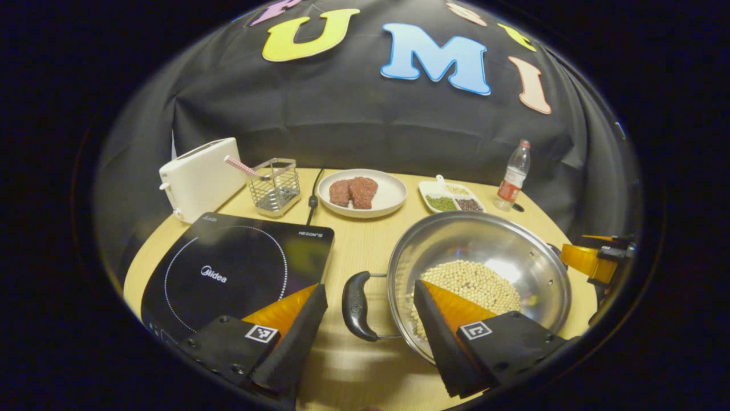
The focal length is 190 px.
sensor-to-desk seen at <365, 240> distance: 33 cm
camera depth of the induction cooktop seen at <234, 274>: 17 cm
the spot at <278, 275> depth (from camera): 18 cm
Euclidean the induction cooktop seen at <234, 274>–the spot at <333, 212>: 26 cm
